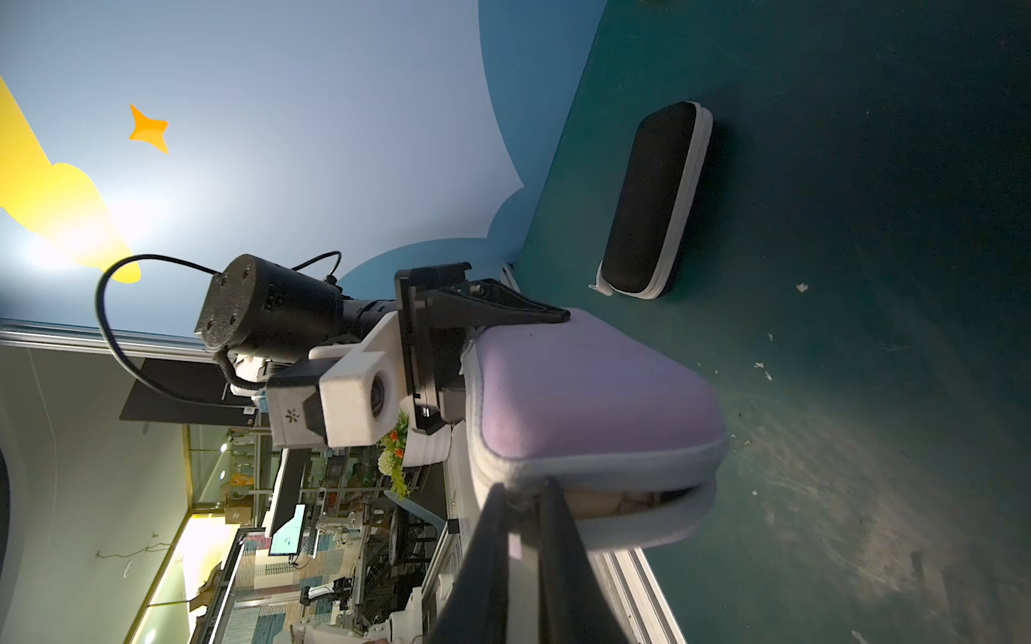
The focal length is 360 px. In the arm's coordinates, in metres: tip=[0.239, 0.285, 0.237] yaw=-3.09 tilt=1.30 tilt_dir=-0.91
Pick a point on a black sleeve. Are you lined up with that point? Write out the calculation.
Black sleeve: pixel (653, 199)
Where the gripper would land, going straight down: (922, 505)
Offset right in the picture ≈ -0.087 m
Offset up in the picture ≈ 0.237 m
Picture right, in the arm's axes = (cos(yaw), sin(yaw)) = (cos(-3.09), sin(-3.09)) = (-0.999, -0.052)
Picture up, in the arm's axes = (-sin(yaw), cos(yaw)) = (0.052, -0.999)
Move = offset right * picture right + offset up * picture up = -0.087 * (-0.999, -0.052) + 0.237 * (0.052, -0.999) = (0.099, -0.232) m
New position = tip + move = (0.239, 0.285) + (0.099, -0.232) = (0.338, 0.053) m
Length of the move = sqrt(0.099^2 + (-0.232)^2) = 0.252 m
Lined up (within 0.02 m)? 0.252 >= 0.02, so no
